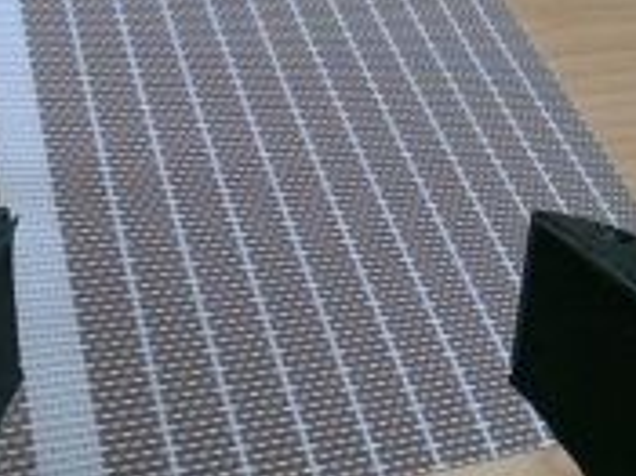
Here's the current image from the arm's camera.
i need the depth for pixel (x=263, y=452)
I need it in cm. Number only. 14.5
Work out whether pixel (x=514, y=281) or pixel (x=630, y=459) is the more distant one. pixel (x=514, y=281)
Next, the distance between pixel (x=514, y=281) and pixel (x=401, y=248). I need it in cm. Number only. 2.8
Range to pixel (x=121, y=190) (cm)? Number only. 16.7
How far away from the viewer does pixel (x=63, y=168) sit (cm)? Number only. 16.5
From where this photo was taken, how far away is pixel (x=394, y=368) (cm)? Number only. 16.6
